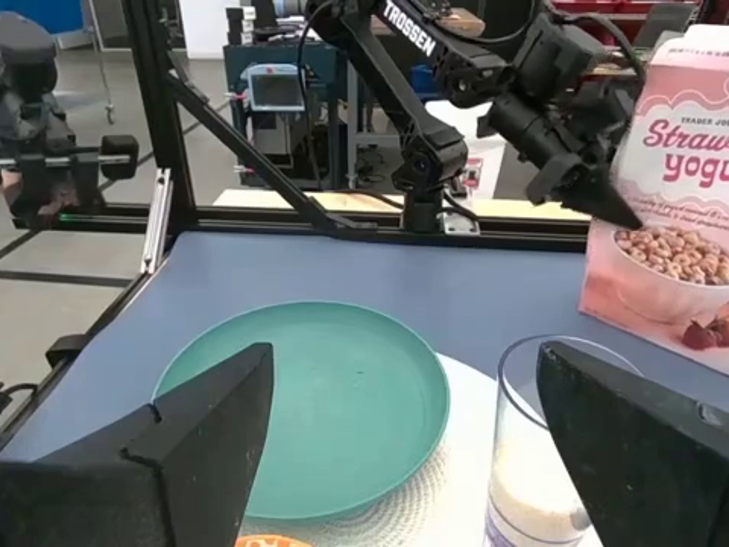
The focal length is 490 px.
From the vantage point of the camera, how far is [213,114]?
0.642 metres

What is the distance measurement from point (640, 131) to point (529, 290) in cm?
23.3

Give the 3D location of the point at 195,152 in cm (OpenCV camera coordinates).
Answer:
(-127.8, -91.1, 361.2)

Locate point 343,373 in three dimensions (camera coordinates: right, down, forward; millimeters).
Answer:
(-20, 98, 475)

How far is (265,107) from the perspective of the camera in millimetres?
2588

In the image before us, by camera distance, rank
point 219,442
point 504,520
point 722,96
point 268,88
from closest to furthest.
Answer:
point 219,442 < point 504,520 < point 722,96 < point 268,88

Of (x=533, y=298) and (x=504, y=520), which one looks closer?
(x=504, y=520)

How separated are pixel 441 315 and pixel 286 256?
0.240 meters

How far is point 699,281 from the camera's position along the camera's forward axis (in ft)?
1.541

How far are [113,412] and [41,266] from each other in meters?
2.313

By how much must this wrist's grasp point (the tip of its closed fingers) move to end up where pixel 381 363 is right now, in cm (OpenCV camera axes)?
(0.8, 7.0, 36.8)

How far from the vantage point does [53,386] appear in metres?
0.465

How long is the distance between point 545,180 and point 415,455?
0.953ft

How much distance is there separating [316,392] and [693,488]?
410 millimetres

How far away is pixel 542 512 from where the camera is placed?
0.932 feet

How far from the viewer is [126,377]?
47.5 cm

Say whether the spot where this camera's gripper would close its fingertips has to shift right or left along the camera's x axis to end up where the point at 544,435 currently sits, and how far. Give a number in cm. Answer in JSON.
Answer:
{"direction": "right", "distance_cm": 8.3}

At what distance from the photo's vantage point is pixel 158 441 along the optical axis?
0.060 meters

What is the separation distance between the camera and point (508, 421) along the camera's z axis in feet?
0.893

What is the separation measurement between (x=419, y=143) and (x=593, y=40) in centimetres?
22.9

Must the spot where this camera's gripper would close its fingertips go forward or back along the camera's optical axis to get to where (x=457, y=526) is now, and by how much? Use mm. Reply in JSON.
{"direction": "forward", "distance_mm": 242}

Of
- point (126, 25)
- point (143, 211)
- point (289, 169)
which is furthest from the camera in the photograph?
point (289, 169)

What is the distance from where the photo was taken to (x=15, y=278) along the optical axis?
2.218 metres

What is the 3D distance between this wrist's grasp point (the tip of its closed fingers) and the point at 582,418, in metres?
0.039

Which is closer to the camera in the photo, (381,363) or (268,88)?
(381,363)

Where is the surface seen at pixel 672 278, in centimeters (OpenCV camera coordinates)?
(30.8, 0.5, 48.5)

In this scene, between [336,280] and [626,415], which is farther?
[336,280]
